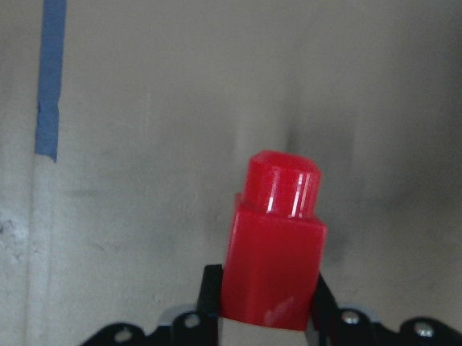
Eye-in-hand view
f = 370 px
- width across the red block: 3.2 cm.
- the red block estimated length: 6.0 cm.
- lens-to-red block distance: 12.6 cm.
